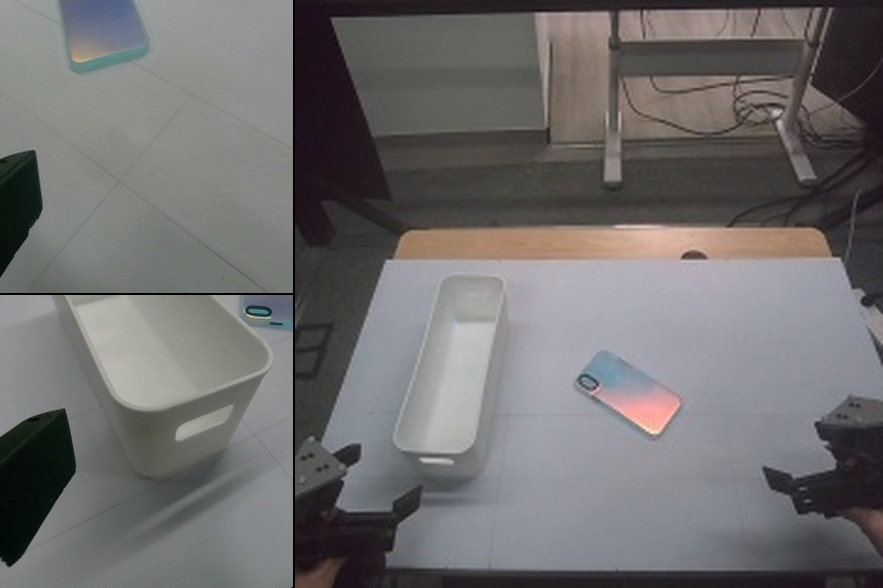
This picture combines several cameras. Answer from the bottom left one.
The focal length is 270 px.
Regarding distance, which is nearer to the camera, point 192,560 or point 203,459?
point 192,560

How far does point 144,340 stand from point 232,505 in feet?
0.67

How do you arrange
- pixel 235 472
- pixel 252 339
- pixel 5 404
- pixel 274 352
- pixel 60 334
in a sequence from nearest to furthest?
1. pixel 252 339
2. pixel 235 472
3. pixel 5 404
4. pixel 274 352
5. pixel 60 334

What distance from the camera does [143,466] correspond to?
190 millimetres

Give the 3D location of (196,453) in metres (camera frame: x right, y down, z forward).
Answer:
(0.038, 0.009, 0.198)

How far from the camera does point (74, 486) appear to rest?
213mm

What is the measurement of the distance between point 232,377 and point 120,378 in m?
0.12

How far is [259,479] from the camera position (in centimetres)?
20.4

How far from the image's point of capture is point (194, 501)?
199mm

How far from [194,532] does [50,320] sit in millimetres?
288

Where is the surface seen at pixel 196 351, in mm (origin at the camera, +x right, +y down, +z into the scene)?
(45, -81, 234)

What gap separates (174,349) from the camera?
0.28m

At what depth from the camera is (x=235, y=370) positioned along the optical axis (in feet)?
0.61

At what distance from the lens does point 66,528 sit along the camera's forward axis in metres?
0.20

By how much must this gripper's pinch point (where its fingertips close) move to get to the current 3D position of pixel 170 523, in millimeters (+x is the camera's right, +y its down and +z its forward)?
(-3, 64, 86)

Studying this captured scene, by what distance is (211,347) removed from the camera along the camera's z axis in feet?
0.68

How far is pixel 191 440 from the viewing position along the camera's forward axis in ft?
0.58

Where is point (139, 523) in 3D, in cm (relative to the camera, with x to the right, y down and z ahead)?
(-0.4, 5.9, 19.4)

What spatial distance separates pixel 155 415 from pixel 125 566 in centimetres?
10.9

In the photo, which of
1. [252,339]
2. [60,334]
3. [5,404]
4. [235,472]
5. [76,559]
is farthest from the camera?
[60,334]

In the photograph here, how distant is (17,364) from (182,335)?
16.9 centimetres

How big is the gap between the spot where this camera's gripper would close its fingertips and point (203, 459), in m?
0.12

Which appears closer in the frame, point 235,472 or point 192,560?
point 192,560

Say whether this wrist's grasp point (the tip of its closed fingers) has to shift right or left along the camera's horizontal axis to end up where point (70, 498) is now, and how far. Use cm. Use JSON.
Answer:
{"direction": "left", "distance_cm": 7.6}

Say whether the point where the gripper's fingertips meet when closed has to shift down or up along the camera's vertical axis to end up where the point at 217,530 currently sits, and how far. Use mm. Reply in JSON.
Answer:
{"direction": "down", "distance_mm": 69}

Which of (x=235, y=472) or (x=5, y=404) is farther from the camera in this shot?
(x=5, y=404)

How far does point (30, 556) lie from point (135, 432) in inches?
4.55
